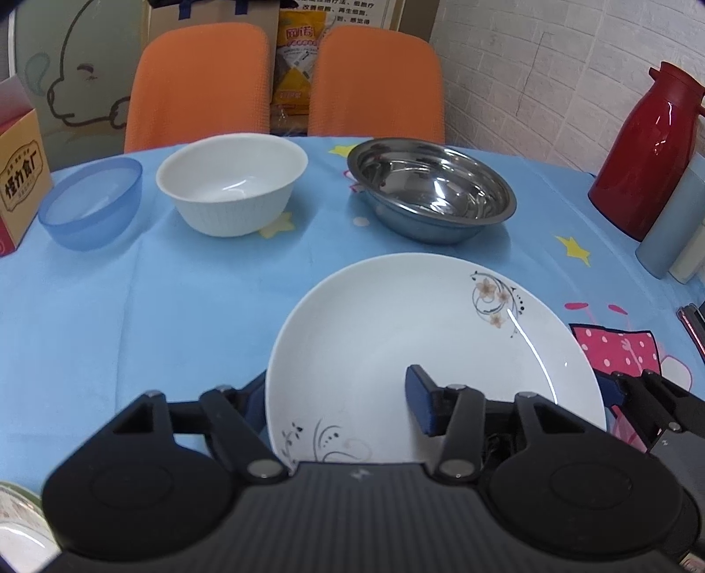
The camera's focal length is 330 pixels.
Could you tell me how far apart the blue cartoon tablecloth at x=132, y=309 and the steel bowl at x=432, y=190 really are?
Looks like 26.2 cm.
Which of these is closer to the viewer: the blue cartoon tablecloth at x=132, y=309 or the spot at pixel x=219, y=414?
Going with the spot at pixel x=219, y=414.
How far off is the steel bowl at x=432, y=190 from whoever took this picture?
It's 28.9 cm away.
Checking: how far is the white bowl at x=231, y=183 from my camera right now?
Around 26.2 cm.
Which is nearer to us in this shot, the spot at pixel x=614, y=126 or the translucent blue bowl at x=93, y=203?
That's the translucent blue bowl at x=93, y=203.
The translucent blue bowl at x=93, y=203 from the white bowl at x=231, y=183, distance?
14.0 cm
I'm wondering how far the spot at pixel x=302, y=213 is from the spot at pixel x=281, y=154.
My estimate is 5.4 cm.
